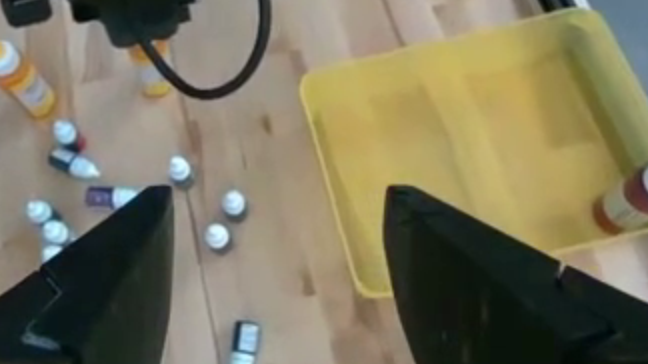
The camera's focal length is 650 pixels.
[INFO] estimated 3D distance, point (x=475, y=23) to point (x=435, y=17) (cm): 4
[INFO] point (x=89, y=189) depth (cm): 54
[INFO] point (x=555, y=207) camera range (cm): 57
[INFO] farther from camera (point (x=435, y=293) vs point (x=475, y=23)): point (x=475, y=23)
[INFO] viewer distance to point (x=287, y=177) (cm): 57
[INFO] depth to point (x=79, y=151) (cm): 57
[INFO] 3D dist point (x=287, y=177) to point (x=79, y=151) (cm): 19
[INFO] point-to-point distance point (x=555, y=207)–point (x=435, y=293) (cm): 50
